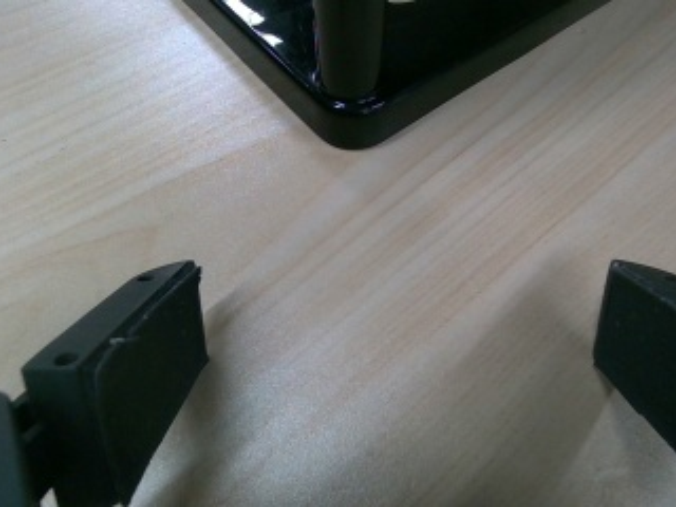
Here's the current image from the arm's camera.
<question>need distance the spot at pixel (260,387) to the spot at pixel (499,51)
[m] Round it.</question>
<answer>~0.11 meters</answer>
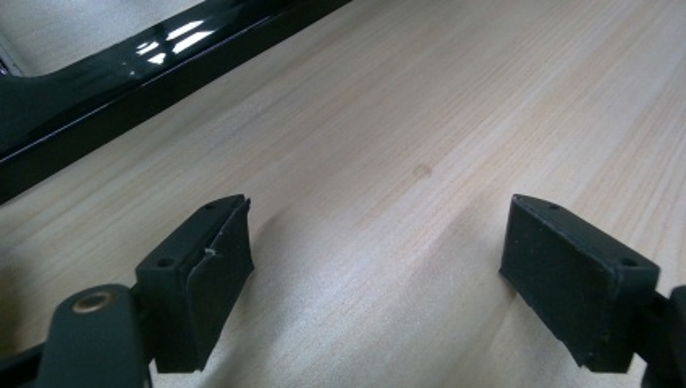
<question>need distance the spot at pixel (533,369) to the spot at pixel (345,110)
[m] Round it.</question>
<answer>~0.10 meters</answer>
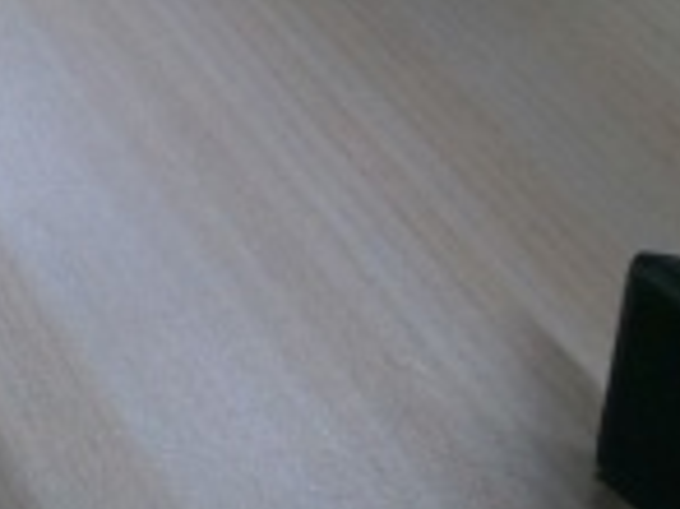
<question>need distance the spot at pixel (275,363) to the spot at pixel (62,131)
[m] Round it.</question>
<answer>~0.04 meters</answer>
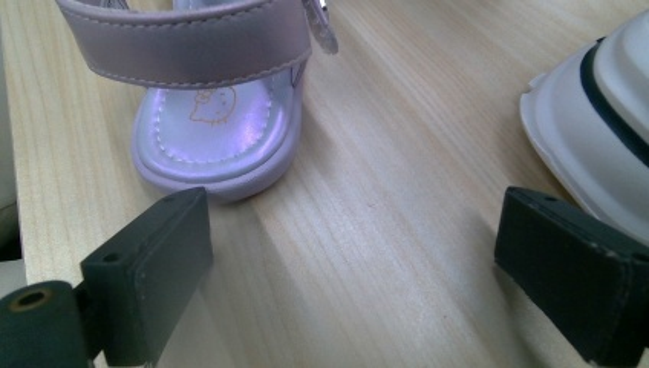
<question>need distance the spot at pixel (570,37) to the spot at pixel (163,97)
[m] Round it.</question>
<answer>~0.17 meters</answer>
